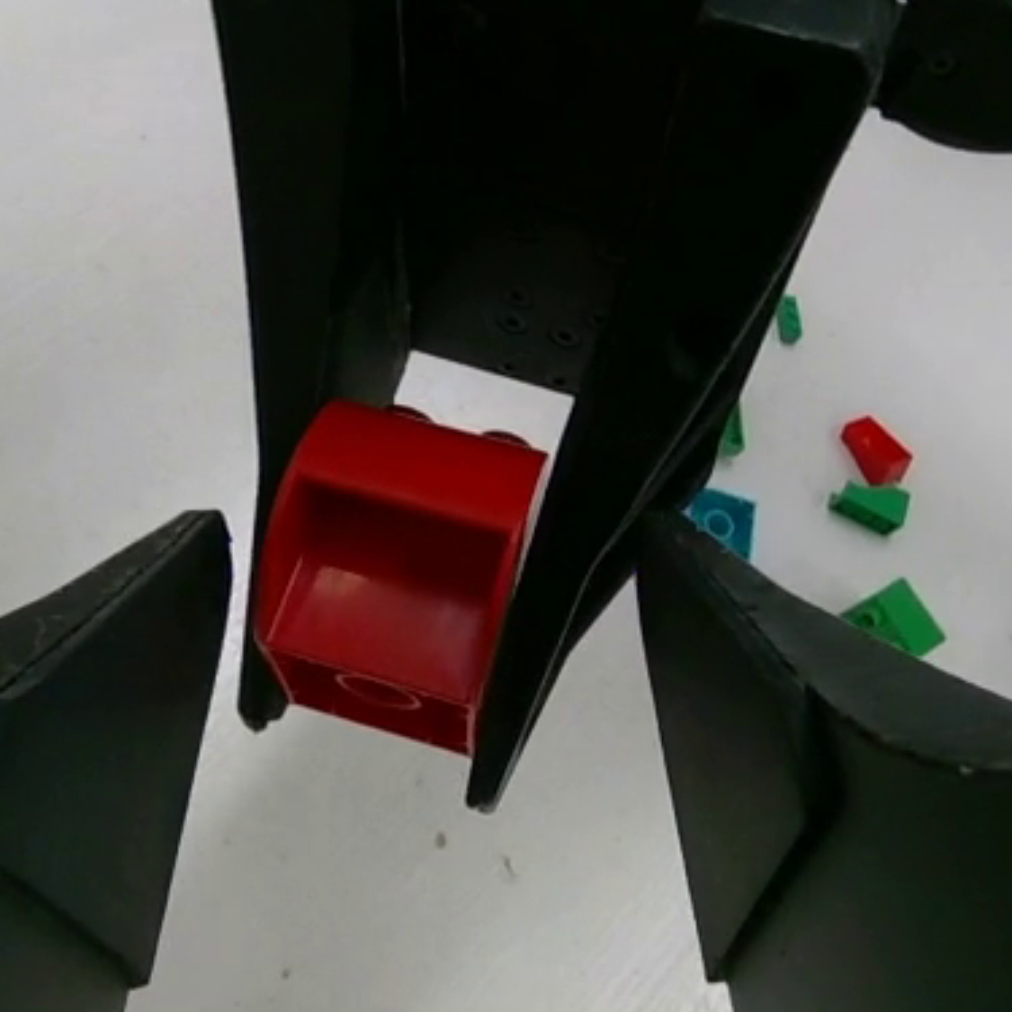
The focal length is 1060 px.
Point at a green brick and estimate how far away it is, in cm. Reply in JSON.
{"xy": [875, 508], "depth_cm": 49.2}
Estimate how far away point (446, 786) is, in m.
0.405
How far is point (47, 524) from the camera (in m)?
0.417
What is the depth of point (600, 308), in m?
0.171
